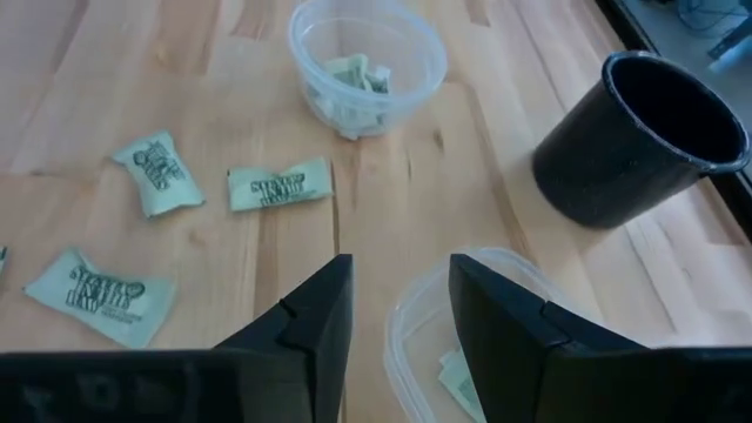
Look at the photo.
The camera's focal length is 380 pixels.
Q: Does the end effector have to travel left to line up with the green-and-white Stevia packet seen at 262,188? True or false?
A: True
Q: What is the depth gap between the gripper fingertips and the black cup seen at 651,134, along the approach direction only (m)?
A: 0.117 metres
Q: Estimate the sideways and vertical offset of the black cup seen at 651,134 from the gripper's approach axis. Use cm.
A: Right by 14.4 centimetres; up by 2.1 centimetres
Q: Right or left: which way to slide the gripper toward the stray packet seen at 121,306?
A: Left
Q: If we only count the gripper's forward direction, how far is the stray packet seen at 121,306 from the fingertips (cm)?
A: 5.7 centimetres
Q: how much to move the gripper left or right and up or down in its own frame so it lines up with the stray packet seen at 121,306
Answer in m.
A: Left by 0.131 metres; down by 0.051 metres
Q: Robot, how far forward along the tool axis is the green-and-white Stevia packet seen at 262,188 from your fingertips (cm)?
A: 12.3 centimetres
